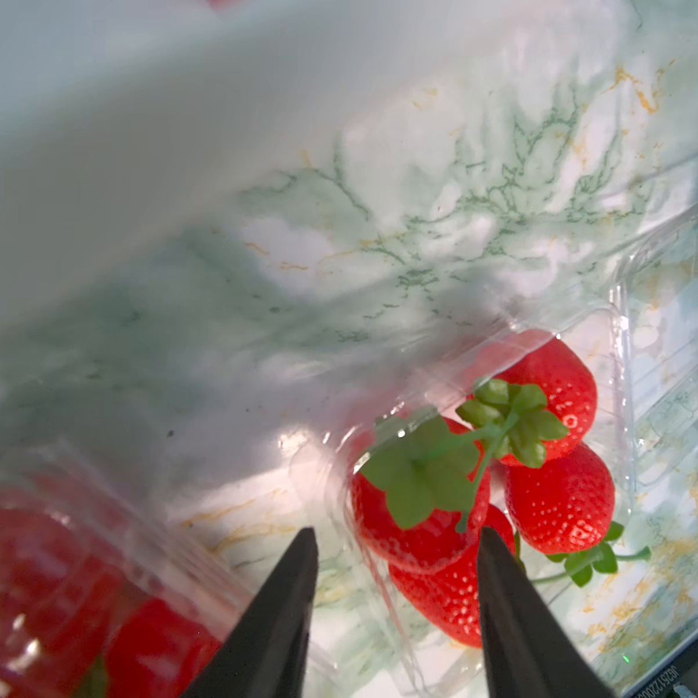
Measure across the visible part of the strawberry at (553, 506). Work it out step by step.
Actual size ≈ 3.7 cm
Endpoints: (513, 520), (614, 486)
Size in the image = √((614 - 513)² + (520 - 486)²) = 107 px
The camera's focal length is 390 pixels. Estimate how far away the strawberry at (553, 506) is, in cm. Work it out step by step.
Distance = focal length × actual size / size in the image = 390 × 3.7 / 107 = 13.5 cm
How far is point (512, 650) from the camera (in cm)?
6.8
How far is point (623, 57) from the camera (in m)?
0.134
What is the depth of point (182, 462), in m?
0.100
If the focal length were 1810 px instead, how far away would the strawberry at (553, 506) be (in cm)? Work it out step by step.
Distance = focal length × actual size / size in the image = 1810 × 3.7 / 107 = 62.6 cm
